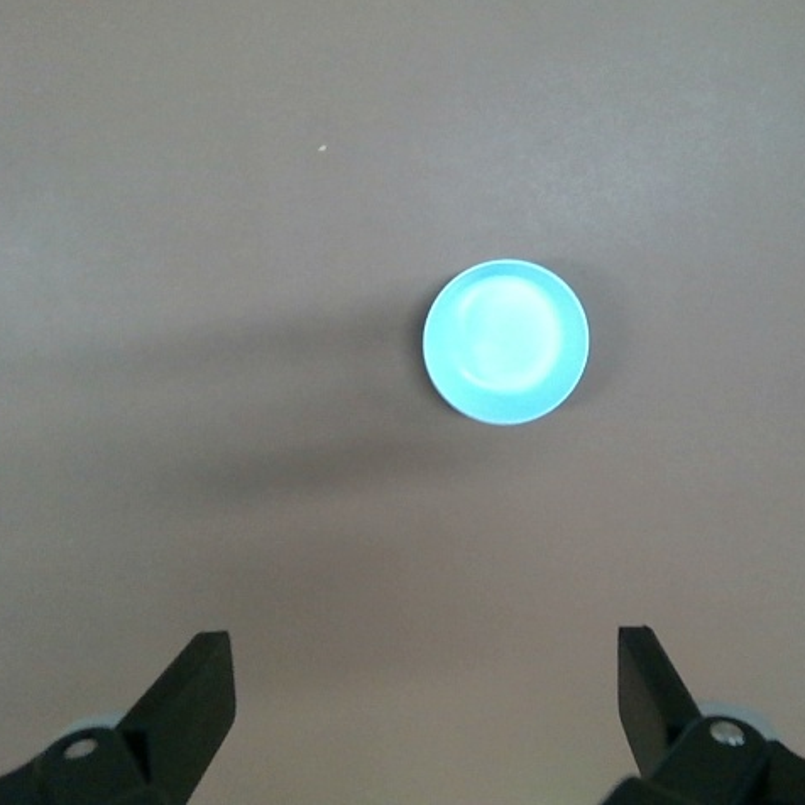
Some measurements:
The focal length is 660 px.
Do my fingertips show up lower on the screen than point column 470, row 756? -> No.
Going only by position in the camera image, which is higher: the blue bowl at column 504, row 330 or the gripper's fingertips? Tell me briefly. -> In the camera image, the blue bowl at column 504, row 330 appears higher than the gripper's fingertips.
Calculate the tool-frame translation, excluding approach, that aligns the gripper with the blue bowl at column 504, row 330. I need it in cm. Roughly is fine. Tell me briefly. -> Shift 4 cm right and 7 cm up.
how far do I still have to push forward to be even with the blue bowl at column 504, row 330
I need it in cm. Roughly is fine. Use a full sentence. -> Counting only the direction the gripper points, the blue bowl at column 504, row 330 is ahead of the jaw tips by 36 cm.
